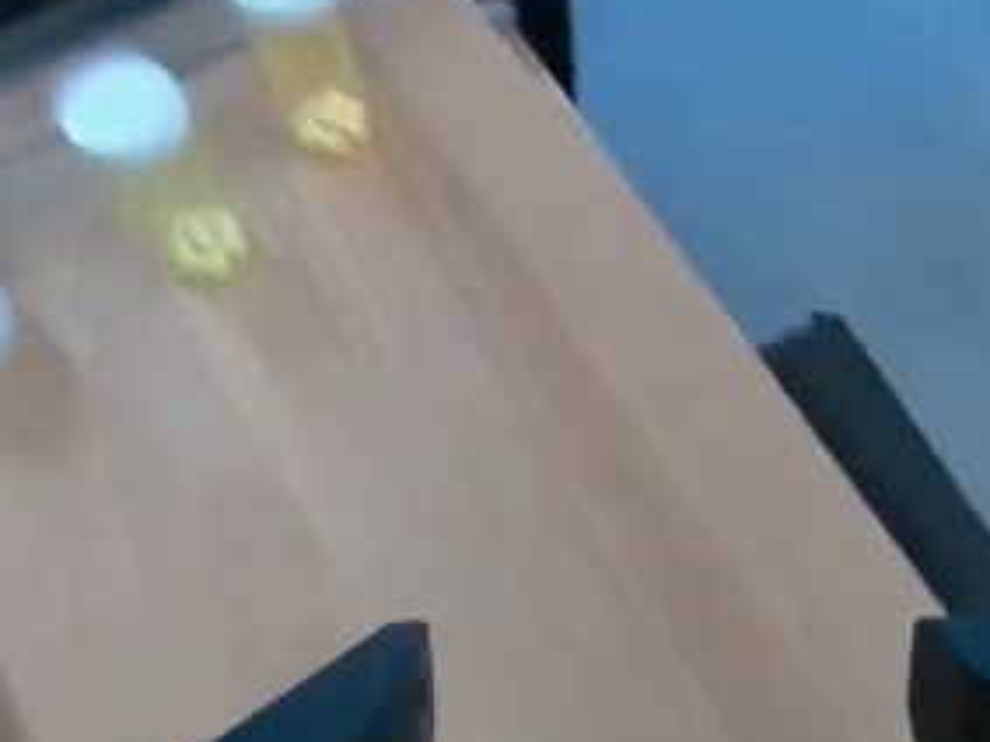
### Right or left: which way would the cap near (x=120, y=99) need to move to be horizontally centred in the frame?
right

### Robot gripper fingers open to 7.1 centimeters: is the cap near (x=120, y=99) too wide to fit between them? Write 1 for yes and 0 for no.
0

